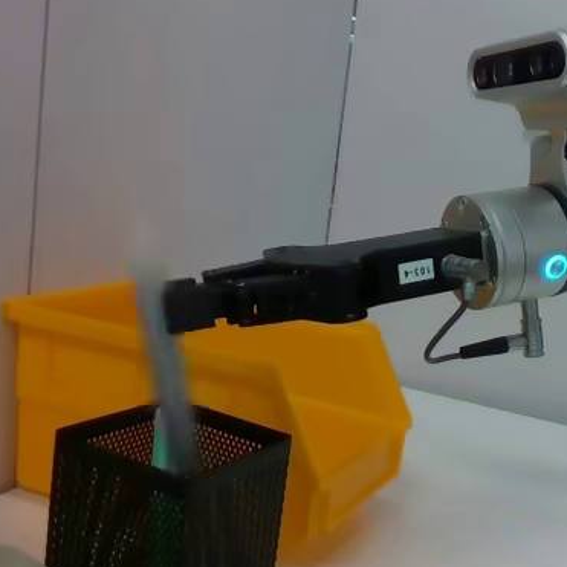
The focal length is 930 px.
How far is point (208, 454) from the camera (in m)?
0.437
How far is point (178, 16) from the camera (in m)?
0.654
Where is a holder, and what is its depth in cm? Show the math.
Location: (171, 544)
Edge pixels: (47, 520), (279, 538)
Size in pixels = sqrt((279 - 47)^2 + (538 - 520)^2) = 233 px
Actual size ≈ 9.7 cm
Depth = focal length * actual size / size in pixels = 930 * 9.7 / 233 = 38.7 cm
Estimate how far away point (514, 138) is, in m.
0.877
